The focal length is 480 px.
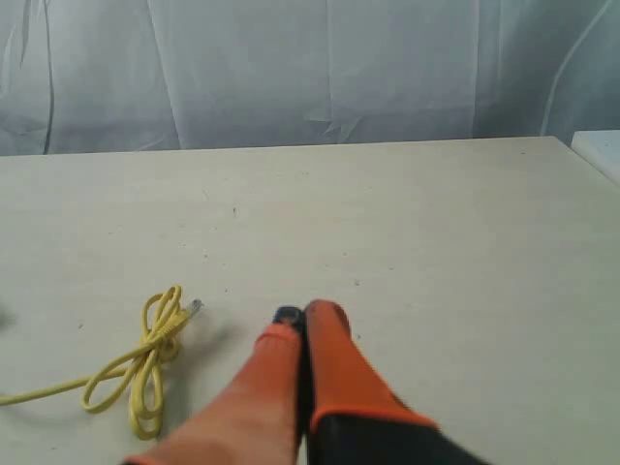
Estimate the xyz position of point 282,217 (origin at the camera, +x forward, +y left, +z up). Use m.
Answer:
(0.521, 0.029, -0.005)

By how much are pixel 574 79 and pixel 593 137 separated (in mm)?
137

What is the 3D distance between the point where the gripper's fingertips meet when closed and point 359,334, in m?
0.263

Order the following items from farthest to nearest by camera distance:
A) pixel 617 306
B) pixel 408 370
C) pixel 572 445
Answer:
pixel 617 306 > pixel 408 370 > pixel 572 445

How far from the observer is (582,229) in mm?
481

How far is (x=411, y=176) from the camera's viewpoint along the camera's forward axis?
589 millimetres

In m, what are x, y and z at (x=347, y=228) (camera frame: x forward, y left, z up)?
(0.500, -0.040, -0.016)

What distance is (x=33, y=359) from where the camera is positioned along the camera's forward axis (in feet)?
1.190

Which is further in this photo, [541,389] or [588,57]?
[588,57]

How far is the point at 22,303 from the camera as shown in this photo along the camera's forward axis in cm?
41.8

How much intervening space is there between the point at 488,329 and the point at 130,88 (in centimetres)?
61.1

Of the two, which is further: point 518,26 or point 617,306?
point 518,26

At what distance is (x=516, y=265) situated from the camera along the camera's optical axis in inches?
17.19

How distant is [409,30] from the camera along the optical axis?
2.207 feet

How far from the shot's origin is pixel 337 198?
553 mm

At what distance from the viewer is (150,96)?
73.5 centimetres

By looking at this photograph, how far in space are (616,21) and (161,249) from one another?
676mm

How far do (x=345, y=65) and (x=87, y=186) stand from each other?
15.37 inches

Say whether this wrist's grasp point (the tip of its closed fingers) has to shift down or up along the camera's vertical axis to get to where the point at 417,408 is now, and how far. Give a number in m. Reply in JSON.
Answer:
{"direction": "down", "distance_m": 0.096}

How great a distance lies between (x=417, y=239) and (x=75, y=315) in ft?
1.042

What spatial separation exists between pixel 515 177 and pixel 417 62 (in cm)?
23.3

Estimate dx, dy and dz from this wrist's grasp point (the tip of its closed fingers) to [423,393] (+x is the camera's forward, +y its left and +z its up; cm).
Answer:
(20.5, -7.8, -9.0)

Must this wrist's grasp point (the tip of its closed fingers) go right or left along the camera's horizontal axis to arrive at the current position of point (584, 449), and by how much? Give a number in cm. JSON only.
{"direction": "right", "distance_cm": 16.6}

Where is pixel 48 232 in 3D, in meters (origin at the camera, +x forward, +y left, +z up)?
(0.513, 0.276, -0.021)

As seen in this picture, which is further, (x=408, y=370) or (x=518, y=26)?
(x=518, y=26)

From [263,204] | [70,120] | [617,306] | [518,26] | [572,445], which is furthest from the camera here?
[70,120]

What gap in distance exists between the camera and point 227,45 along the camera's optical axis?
0.689 meters
